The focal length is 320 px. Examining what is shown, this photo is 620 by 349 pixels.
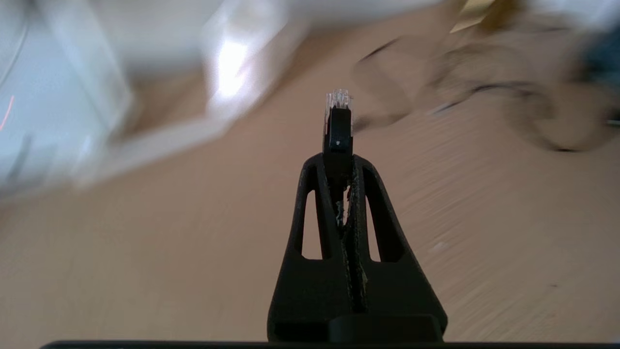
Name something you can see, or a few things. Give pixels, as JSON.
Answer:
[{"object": "ethernet cable", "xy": [337, 123]}]

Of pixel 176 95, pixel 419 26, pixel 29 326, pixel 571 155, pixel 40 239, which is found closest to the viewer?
pixel 29 326

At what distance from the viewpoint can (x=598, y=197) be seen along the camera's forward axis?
1.486 feet

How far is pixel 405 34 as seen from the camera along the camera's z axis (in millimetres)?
588

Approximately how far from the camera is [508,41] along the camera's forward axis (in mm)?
627

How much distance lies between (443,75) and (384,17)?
0.17 metres

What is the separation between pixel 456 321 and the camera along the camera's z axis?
33.4 cm

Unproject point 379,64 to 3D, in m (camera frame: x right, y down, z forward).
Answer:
(0.120, -0.197, 0.537)

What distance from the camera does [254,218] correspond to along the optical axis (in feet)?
1.20

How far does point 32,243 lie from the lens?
1.104 feet

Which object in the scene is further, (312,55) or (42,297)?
(312,55)

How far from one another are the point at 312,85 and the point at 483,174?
285 millimetres

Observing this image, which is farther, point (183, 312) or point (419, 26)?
point (419, 26)

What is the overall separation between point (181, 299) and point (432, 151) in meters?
0.38

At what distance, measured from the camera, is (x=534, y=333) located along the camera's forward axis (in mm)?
339

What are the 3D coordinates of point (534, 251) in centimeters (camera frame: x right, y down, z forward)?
(28.3, 9.1, 39.1)

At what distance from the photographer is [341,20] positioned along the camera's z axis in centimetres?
57.2

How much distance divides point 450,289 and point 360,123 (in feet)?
0.82
